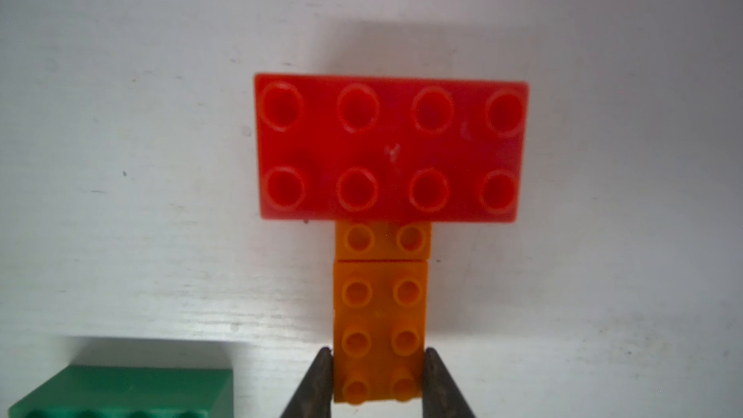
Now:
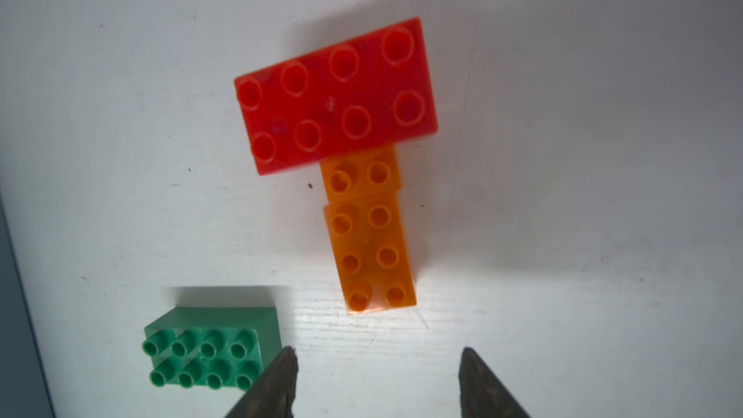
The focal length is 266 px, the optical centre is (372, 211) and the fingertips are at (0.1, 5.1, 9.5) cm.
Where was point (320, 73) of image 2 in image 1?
[394, 111]
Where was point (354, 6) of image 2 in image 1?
[396, 14]
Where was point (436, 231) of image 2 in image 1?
[448, 290]
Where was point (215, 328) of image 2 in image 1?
[140, 410]
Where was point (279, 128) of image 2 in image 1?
[313, 167]
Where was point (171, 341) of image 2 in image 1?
out of view
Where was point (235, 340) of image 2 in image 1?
out of view
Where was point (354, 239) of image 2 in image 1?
[370, 314]
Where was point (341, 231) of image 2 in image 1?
[355, 301]
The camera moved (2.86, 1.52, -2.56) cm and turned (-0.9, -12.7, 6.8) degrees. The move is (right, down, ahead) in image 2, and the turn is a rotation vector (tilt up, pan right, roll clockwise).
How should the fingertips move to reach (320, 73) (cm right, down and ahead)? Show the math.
Match in image 1: (394, 111)
Lens distortion: small
With the camera's turn undone = (394, 111) rotated by (0.9, 12.7, -6.8) degrees = (443, 97)
Disparity in x = 443 - 320 = 123 px
Pixels from centre = 443 - 372 = 71 px
Depth = (focal length * move right - pixels from centre * move ahead) / disparity = (266 * 2.86 - 71 * (-2.56)) / 123 = (760.76 - (-181.76)) / 123 = 942.52 / 123 = 7.7 cm
Right of the camera ~ -1.5 cm
Down from the camera ~ -3.7 cm
From the fingertips = (right, down, depth) - fingertips = (-1.5, -3.7, 7.7) - (0.1, 5.1, 9.5) = (-1.6, -8.8, -1.8) cm
If I closed now, would that point be between the fingertips? no
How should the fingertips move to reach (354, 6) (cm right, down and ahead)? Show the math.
Match in image 1: (396, 14)
Lens distortion: small
With the camera's turn undone = (396, 14) rotated by (0.9, 12.7, -6.8) degrees = (433, -5)
Disparity in x = 433 - 354 = 79 px
Pixels from centre = 433 - 372 = 61 px
Depth = (focal length * move right - pixels from centre * move ahead) / disparity = (266 * 2.86 - 61 * (-2.56)) / 79 = (760.76 - (-156.16)) / 79 = 916.92 / 79 = 11.6 cm
Right of the camera ~ -0.8 cm
Down from the camera ~ -8.3 cm
From the fingertips = (right, down, depth) - fingertips = (-0.8, -8.3, 11.6) - (0.1, 5.1, 9.5) = (-0.9, -13.4, 2.1) cm
If I closed now, would that point be between the fingertips? no
